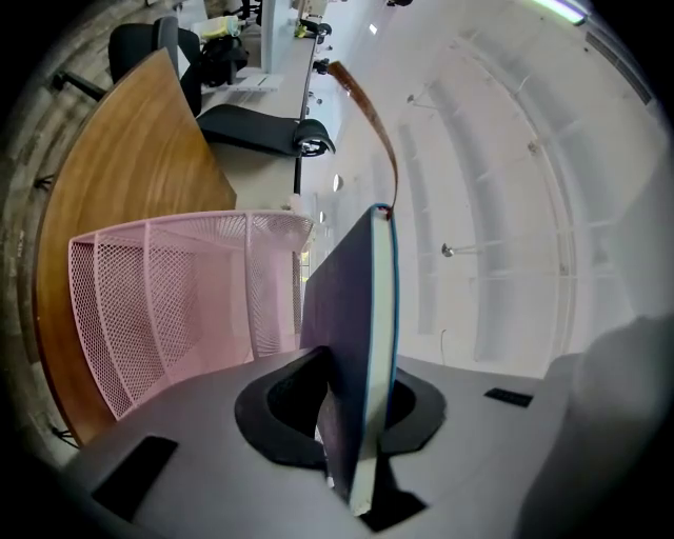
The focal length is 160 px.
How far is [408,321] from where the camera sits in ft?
11.826

